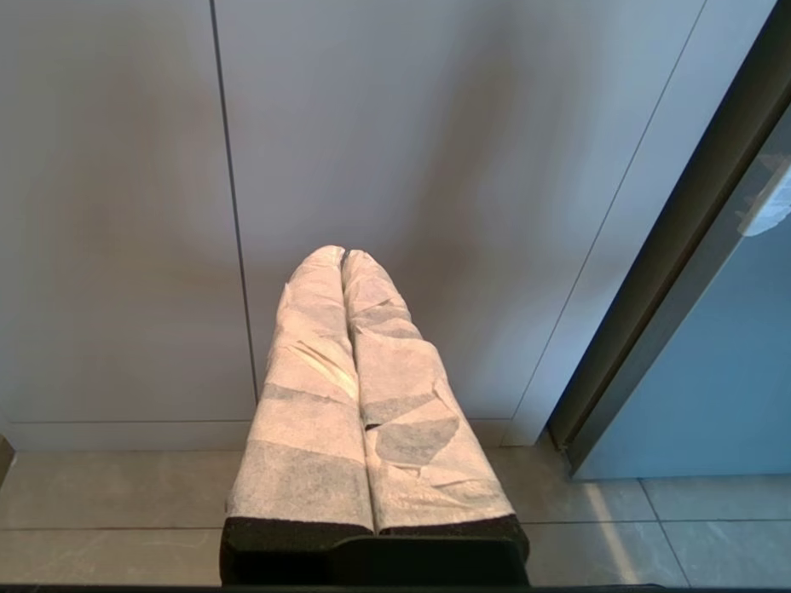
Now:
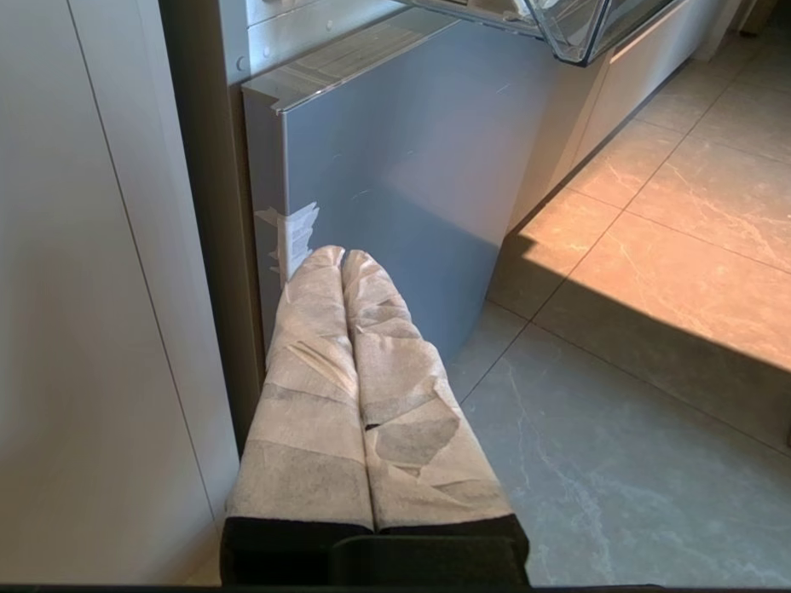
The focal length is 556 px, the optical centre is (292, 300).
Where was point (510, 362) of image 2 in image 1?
hidden
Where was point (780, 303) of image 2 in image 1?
out of view
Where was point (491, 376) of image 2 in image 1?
hidden
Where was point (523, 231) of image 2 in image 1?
hidden
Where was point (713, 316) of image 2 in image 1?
out of view
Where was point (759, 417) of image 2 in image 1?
out of view
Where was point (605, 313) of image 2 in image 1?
hidden
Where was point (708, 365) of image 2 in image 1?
out of view
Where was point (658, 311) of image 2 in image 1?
out of view
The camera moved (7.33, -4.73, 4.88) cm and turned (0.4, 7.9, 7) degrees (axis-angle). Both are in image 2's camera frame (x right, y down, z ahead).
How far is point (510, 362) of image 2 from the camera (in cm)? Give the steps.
Match in image 1: hidden, so can't triangulate
Depth by eye ≈ 122.3 cm
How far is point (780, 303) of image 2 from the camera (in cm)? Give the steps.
Match in image 1: out of view, so can't triangulate
Depth by eye ≈ 131.7 cm
